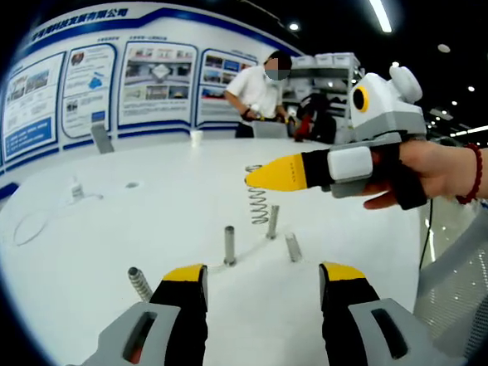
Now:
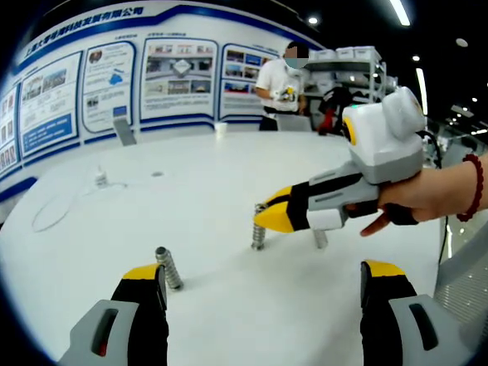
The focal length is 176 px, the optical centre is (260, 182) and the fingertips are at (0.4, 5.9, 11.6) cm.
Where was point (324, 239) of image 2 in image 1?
[298, 252]
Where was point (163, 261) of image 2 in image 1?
[137, 281]
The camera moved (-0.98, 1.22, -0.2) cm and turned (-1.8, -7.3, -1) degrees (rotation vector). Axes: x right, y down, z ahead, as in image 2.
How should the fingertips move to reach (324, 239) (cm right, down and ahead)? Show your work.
Match in image 1: (298, 252)
Lens distortion: small
Corrected for the turn = (298, 252) rotated by (1.8, 7.3, 1) degrees = (320, 249)
Disparity in y = 249 − 239 = 10 px
Pixels from centre = 249 − 182 = 67 px
Depth = (focal length × move down − pixels from centre × move ahead) / disparity = (176 × 1.22 − 67 × (-0.2)) / 10 = (214.72 − (-13.4)) / 10 = 228.12 / 10 = 22.8 cm
Right of the camera ≈ 9.1 cm
Down from the camera ≈ 8.1 cm
Offset = (right, down, depth) − fingertips = (9.1, 8.1, 22.8) − (0.4, 5.9, 11.6) = (8.7, 2.2, 11.2) cm
Would the fingertips close on that exact spot? no
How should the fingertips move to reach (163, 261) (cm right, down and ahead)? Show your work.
Match in image 1: (137, 281)
Lens distortion: too large to triangulate
Depth by eye ≈ 13.0 cm
Right of the camera ≈ -8.7 cm
Down from the camera ≈ 7.1 cm
Offset = (right, down, depth) − fingertips = (-8.7, 7.1, 13.0) − (0.4, 5.9, 11.6) = (-9.1, 1.2, 1.4) cm
Would the fingertips close on that exact spot? no
